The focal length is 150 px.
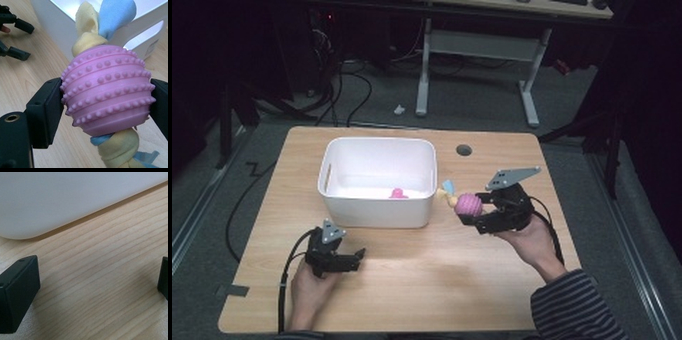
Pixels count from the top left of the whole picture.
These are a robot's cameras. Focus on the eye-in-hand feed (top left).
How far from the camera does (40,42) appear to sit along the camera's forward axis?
365 millimetres

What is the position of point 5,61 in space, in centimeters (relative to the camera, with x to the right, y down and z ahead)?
(-17.1, -5.0, 34.6)

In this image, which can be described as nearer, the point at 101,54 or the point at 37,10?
the point at 101,54

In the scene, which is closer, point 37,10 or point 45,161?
point 45,161

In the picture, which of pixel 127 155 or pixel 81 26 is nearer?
pixel 127 155

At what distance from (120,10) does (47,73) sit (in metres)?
0.250

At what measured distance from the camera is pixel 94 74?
0.073 m

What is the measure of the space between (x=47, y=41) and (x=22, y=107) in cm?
16.5

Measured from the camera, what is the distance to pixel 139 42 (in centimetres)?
22.6

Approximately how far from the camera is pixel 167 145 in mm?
233

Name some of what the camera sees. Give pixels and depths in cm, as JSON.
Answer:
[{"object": "pink ridged rubber toy", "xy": [106, 90], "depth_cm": 6.8}]

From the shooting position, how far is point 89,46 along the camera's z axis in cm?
8.6

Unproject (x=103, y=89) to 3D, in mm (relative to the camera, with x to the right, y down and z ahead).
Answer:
(9, 2, 69)

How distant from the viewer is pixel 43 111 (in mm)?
68

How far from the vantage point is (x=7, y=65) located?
1.115ft

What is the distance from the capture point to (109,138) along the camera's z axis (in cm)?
7.2

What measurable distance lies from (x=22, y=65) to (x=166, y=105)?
1.046 feet

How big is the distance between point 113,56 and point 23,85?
0.272 metres
